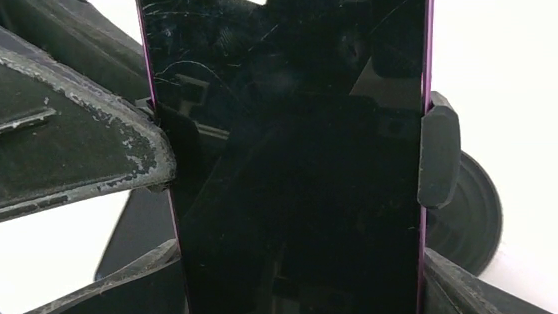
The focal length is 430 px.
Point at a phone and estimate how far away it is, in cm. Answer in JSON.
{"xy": [285, 43], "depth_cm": 10.0}
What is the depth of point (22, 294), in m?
0.436
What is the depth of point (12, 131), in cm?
11.6
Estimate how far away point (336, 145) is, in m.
0.107
